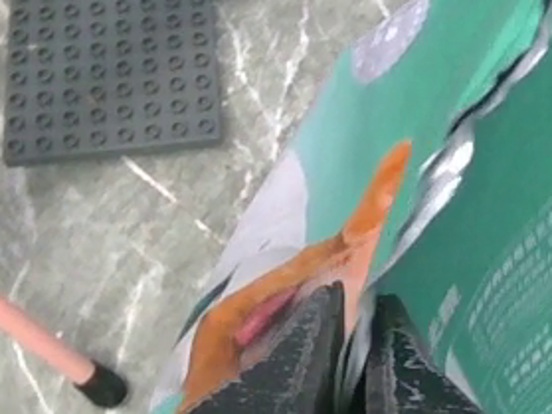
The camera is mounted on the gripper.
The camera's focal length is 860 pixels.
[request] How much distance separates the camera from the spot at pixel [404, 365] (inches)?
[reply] 4.1 inches.
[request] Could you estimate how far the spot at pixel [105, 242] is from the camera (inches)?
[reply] 20.6 inches.
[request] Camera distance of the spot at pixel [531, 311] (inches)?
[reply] 8.9 inches.
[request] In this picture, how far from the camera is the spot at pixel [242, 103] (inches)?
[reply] 21.9 inches.
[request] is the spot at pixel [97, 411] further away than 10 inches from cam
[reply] Yep.
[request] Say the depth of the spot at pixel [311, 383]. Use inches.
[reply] 4.0 inches.
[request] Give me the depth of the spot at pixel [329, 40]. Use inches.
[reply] 22.5 inches.
